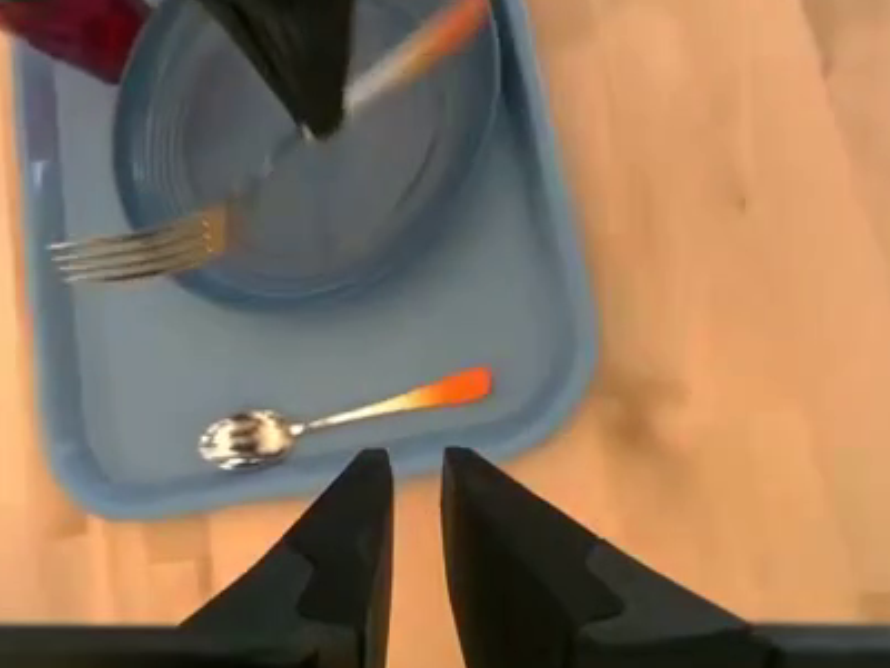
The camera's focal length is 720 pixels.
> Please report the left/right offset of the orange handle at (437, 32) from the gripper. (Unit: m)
0.042 m right
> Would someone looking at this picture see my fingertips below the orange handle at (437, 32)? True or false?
true
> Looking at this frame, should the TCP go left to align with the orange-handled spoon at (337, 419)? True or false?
true
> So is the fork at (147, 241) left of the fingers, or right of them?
left
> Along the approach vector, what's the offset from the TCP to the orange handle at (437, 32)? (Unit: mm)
345 mm
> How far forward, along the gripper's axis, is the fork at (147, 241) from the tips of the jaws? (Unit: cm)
35.8 cm
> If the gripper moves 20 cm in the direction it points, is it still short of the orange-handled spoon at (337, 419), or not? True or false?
true
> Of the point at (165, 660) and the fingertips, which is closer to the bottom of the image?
the point at (165, 660)
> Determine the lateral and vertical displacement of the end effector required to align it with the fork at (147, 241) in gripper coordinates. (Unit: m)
0.135 m left and 0.032 m down
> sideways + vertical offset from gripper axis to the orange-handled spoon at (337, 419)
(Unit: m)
0.014 m left and 0.117 m down
